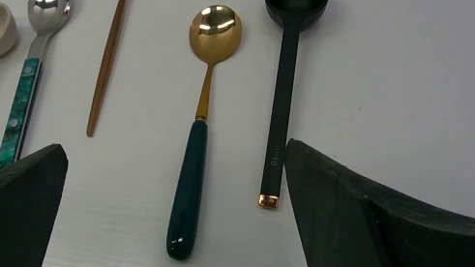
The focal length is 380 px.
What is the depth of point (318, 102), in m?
0.248
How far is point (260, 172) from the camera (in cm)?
22.8
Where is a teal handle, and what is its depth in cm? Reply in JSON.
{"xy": [13, 140], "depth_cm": 26.3}
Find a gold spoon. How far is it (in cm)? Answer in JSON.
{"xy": [217, 26], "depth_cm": 28.3}
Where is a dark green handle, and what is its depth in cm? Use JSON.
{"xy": [187, 203], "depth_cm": 21.5}
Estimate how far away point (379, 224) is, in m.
0.076
